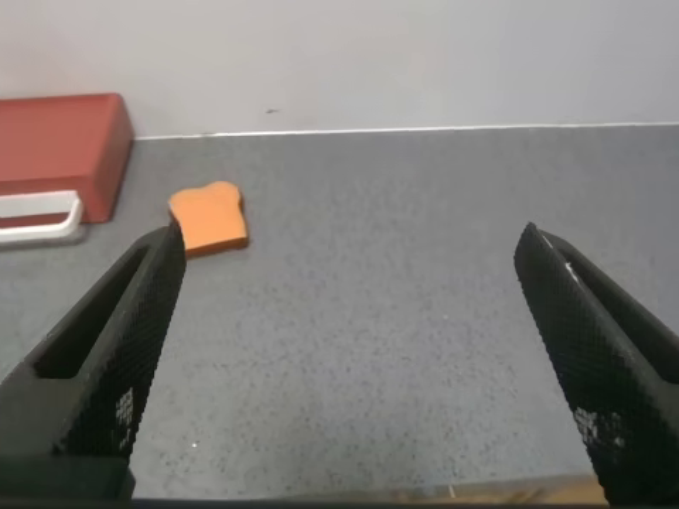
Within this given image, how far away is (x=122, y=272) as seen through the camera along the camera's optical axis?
3.91 inches

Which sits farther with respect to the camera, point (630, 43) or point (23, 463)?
point (630, 43)

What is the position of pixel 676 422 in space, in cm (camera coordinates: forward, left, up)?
(7.1, -5.0, -2.5)

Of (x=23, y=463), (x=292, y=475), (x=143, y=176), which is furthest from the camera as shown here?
(x=143, y=176)

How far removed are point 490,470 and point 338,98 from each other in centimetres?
56.1

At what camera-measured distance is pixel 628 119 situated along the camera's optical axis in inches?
32.26

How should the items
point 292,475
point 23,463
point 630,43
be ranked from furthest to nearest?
point 630,43 → point 292,475 → point 23,463

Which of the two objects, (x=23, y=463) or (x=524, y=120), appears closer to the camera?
(x=23, y=463)

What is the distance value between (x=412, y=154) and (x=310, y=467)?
49.7 centimetres

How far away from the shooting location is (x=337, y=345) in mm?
477

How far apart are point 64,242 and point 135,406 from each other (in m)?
0.57

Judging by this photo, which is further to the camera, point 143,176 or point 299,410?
point 143,176

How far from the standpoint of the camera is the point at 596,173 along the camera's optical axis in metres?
0.71

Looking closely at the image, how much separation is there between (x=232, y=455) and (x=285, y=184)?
0.39m

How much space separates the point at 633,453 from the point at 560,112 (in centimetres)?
83.0

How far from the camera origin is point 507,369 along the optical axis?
1.531ft

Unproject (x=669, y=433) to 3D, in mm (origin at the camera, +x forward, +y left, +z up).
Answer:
(71, -50, -27)

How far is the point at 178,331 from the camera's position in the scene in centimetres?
48.1

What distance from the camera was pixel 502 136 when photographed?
77.6cm

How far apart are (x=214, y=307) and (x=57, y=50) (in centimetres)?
45.2

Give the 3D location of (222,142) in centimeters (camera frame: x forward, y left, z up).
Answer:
(73.4, 18.9, 18.1)

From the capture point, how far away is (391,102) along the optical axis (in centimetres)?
74.7

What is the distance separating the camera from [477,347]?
1.588 ft
